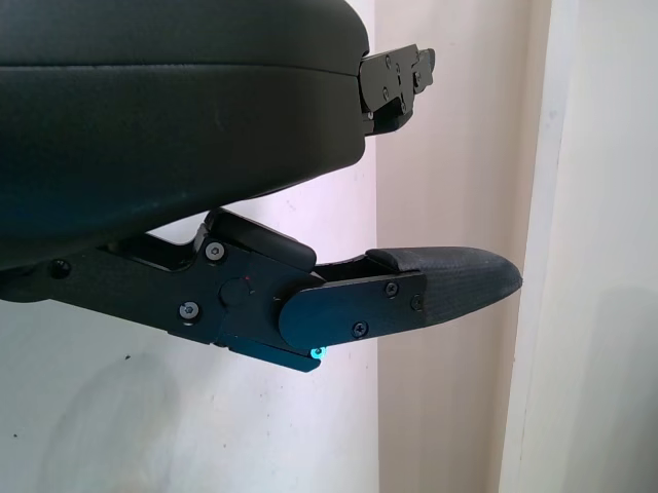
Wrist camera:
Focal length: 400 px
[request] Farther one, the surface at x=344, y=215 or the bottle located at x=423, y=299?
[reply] Not in frame.
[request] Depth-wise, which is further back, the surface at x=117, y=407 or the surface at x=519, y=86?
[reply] The surface at x=519, y=86.
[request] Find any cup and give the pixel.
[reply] No cup visible.
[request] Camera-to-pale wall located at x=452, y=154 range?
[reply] 536 mm.
